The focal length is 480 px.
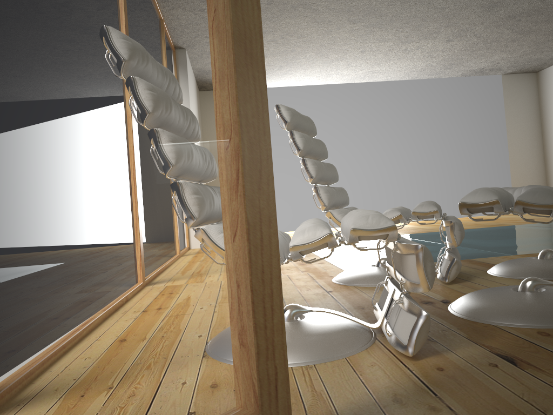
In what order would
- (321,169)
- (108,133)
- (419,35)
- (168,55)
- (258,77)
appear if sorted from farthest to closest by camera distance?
(419,35) → (321,169) → (258,77) → (168,55) → (108,133)

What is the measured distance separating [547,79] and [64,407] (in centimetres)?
935

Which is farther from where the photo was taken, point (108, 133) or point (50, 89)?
point (108, 133)

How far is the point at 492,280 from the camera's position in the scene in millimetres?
2287

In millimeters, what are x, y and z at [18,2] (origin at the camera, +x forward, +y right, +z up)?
(554, -299, 220)

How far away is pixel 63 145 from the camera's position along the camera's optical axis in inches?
22.9

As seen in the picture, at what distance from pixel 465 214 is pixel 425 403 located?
30.8 inches

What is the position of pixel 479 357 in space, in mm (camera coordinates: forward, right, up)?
(1235, 523, -424)

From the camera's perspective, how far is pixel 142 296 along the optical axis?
2.13 ft

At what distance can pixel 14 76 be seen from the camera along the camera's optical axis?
0.54 m

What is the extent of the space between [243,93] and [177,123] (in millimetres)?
147

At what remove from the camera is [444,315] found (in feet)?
5.55

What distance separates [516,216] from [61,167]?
7758mm

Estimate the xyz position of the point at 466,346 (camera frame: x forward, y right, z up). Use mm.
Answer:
(1334, 529, -426)

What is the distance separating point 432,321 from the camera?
5.33ft

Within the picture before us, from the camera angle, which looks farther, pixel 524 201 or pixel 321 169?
pixel 321 169

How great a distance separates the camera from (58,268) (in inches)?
22.2

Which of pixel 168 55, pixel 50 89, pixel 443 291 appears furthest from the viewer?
pixel 443 291

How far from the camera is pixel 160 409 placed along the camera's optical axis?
25.9 inches

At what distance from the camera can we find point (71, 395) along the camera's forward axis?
1.86 ft

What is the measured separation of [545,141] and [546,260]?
23.1ft

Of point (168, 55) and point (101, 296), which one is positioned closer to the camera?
point (101, 296)

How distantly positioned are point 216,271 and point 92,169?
0.25 metres
